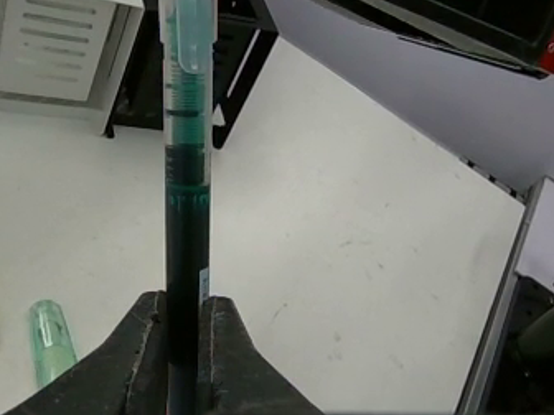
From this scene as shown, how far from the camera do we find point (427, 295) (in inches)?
22.98

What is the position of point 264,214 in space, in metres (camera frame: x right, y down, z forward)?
(-0.011, 0.007, 0.564)

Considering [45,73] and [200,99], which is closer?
[200,99]

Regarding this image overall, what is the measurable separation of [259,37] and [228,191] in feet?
0.435

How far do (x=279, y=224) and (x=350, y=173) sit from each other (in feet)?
0.408

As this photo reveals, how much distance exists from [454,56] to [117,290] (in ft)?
1.632

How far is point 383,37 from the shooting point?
0.782 meters

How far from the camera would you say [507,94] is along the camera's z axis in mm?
762

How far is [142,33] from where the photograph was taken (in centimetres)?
47.7

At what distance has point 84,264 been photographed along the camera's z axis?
451 mm

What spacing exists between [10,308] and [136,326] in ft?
1.075

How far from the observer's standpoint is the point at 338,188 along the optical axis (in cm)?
63.1

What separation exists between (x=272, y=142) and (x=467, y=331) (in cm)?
24.8

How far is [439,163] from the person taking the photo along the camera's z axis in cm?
73.3

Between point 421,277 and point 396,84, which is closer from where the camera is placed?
point 421,277

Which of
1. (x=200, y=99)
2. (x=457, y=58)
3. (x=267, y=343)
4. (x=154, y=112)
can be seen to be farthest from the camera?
(x=457, y=58)

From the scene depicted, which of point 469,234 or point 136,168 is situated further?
point 469,234

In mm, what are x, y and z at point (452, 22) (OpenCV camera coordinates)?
(35, -37, 136)

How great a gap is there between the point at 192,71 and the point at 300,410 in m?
0.069

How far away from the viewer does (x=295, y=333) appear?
494mm

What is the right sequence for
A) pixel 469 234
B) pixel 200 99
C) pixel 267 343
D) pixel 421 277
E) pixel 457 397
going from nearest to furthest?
pixel 200 99, pixel 267 343, pixel 457 397, pixel 421 277, pixel 469 234

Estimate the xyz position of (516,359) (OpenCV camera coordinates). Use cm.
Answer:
(20.1, 12.9, 55.9)

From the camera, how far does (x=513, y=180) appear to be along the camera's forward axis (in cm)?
81.4
